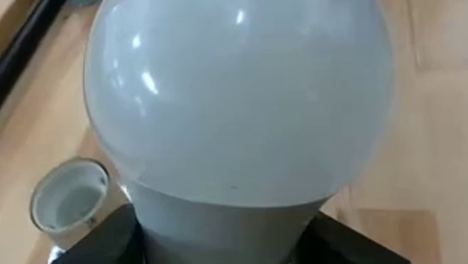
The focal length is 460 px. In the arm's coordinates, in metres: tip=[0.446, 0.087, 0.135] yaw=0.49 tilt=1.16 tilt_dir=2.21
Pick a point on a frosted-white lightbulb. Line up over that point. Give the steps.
Frosted-white lightbulb: pixel (236, 72)
Where the gripper would land: (218, 224)
Offset right in the picture ≈ 0.016 m
Offset up in the picture ≈ -0.011 m, after correcting for the viewing angle (in raw pixels, the point is above the landing spot)
Picture right, in the arm's axes = (cos(yaw), sin(yaw)) = (cos(0.49), sin(0.49)) = (0.882, 0.471)
Picture up, in the arm's axes = (-sin(yaw), cos(yaw)) = (-0.471, 0.882)
Move = offset right × picture right + offset up × picture up = 0.016 × (0.882, 0.471) + (-0.011) × (-0.471, 0.882) = (0.019, -0.002) m
New position = tip + move = (0.446, 0.087) + (0.019, -0.002) = (0.465, 0.085) m
Length of the move = √(0.019² + (-0.002)²) = 0.019 m
Lined up already (within 0.02 m)? 0.019 < 0.02, so yes
